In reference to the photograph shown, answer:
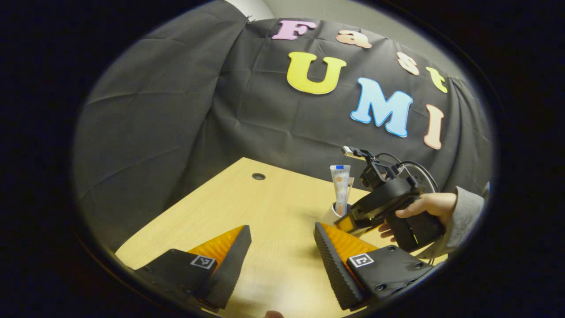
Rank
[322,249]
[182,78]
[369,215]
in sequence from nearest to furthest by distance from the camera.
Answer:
[322,249] → [369,215] → [182,78]

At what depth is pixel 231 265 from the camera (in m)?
0.074

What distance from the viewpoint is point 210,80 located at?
29.49 inches

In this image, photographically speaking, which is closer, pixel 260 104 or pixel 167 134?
pixel 167 134

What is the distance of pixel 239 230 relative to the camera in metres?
0.129

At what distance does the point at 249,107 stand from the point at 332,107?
532 millimetres

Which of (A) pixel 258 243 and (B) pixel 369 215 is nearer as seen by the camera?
(B) pixel 369 215

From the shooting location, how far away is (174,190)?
0.747 m

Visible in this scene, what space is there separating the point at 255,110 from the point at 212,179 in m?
0.571

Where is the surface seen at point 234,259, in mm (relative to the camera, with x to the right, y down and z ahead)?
(-40, 90, 84)

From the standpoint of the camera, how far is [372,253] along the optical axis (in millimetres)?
65

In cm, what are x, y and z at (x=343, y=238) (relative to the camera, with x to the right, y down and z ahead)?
(5.6, 8.1, 10.7)

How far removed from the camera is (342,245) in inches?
3.70

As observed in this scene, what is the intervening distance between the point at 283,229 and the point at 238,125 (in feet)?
2.590

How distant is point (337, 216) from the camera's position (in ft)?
1.060

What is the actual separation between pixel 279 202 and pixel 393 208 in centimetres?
38.9

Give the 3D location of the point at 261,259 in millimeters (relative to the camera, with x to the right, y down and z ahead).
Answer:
(-51, 252, 251)

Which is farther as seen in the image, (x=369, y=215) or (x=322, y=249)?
(x=369, y=215)

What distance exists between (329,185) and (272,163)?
395 mm

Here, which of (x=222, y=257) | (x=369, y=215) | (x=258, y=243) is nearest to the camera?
(x=222, y=257)

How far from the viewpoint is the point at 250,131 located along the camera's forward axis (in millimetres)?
893

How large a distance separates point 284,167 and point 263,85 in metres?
0.637

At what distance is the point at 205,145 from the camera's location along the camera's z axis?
98.3cm
